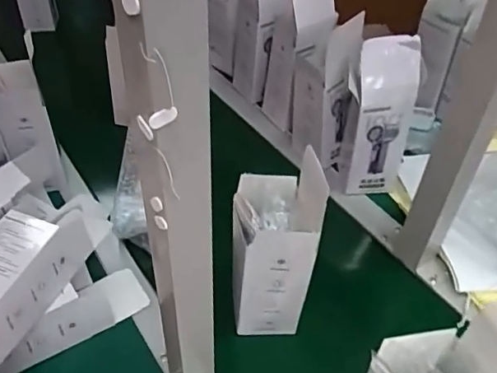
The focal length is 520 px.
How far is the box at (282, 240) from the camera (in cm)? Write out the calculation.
Edge pixels: (311, 146), (238, 334)
Actual size ≈ 22.6 cm
Size in the image = √((311 − 238)² + (334 − 146)²) = 202 px
Distance = focal length × actual size / size in the image = 520 × 22.6 / 202 = 58.2 cm
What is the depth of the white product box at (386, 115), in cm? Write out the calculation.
Edge pixels: (396, 35), (364, 193)
Actual size ≈ 22.0 cm
Size in the image = √((396 − 364)² + (193 − 35)²) = 161 px
Distance = focal length × actual size / size in the image = 520 × 22.0 / 161 = 71.1 cm
